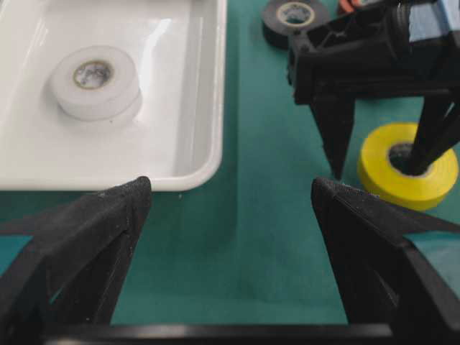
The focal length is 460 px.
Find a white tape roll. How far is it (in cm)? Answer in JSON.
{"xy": [95, 82], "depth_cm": 42.0}
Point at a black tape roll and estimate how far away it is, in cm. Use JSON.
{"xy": [284, 17], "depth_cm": 46.3}
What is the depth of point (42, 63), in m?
0.455
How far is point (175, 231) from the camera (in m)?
0.351
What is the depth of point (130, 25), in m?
0.483
